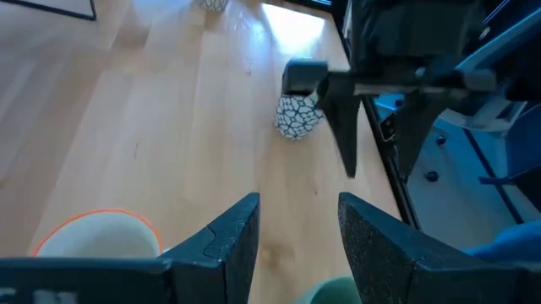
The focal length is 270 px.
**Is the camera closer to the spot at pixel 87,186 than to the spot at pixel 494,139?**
yes

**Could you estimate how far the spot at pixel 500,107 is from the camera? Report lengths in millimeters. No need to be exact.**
1312 mm

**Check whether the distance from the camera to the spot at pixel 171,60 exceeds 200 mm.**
yes

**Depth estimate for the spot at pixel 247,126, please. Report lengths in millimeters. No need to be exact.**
440 mm

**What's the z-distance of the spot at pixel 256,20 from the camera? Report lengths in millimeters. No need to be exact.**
621 mm

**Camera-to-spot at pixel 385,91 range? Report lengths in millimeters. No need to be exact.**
243 mm

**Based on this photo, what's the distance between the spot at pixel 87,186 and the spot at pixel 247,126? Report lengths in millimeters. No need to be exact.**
230 mm

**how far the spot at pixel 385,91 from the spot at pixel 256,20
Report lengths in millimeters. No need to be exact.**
473 mm

